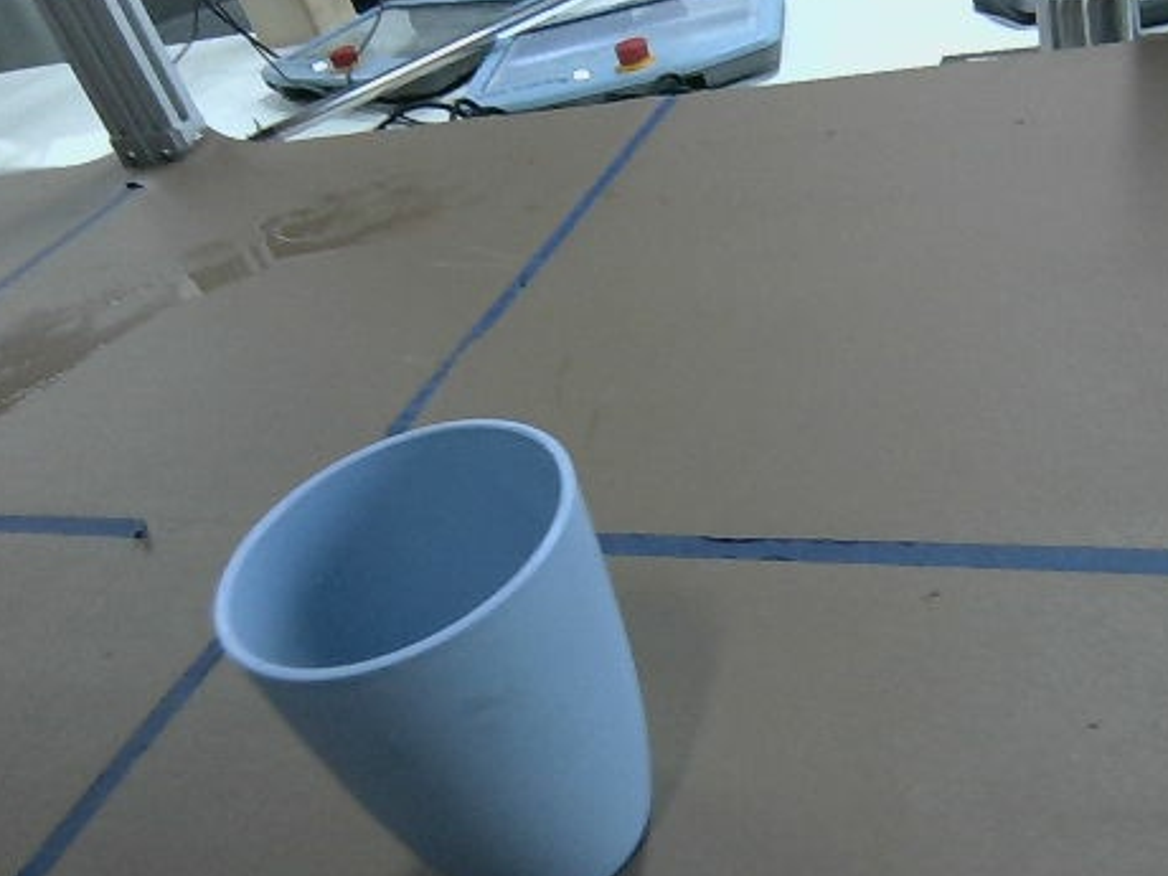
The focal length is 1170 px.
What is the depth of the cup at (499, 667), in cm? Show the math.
True size ~ 11.7 cm
Endpoints: (323, 473), (643, 826)
Size in pixels = sqrt((643 - 323)**2 + (826 - 473)**2) = 476 px
Depth = focal length * true size / size in pixels = 1170 * 11.7 / 476 = 28.8 cm
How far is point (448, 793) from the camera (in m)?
0.244
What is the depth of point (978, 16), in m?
1.009
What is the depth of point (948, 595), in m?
0.345
